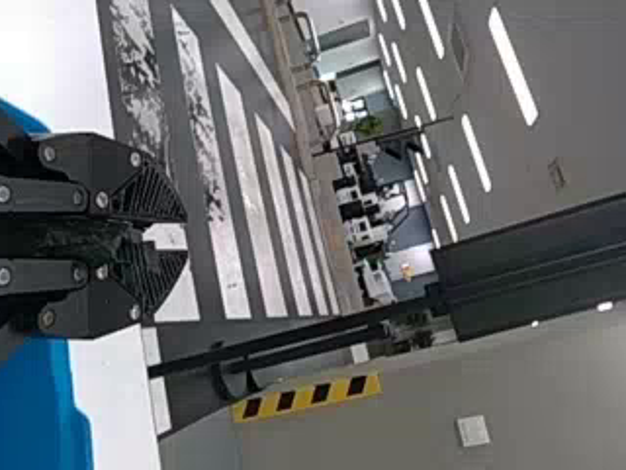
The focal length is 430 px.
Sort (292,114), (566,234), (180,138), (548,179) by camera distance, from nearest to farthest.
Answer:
(566,234), (180,138), (548,179), (292,114)

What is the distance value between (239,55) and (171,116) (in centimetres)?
238.3

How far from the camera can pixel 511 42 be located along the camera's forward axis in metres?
4.094

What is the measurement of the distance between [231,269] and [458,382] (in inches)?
60.59

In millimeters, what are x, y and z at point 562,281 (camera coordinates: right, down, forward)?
(828, 153, 1391)

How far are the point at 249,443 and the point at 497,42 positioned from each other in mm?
4214

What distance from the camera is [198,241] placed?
8.009ft

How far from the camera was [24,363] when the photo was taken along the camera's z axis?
0.262m

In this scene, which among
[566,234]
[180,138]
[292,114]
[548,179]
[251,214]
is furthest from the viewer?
[292,114]

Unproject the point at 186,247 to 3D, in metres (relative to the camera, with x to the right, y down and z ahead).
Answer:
(-0.674, 0.068, 2.281)

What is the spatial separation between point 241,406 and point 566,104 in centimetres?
339.9

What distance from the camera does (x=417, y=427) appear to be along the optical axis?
2030mm

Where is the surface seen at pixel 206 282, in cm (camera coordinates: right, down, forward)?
(-59.7, 26.9, 239.1)

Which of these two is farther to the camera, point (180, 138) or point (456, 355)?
point (180, 138)

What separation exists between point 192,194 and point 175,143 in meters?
0.309

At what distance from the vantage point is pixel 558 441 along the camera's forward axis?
187.9 centimetres

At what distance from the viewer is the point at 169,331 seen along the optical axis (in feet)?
6.291

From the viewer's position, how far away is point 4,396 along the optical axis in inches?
10.05

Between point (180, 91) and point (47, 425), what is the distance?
9.237ft

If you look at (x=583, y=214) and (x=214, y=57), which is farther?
(x=214, y=57)

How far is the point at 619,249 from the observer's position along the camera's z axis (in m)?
1.298

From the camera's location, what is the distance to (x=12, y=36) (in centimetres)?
40.5

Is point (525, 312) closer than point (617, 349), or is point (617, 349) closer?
point (525, 312)
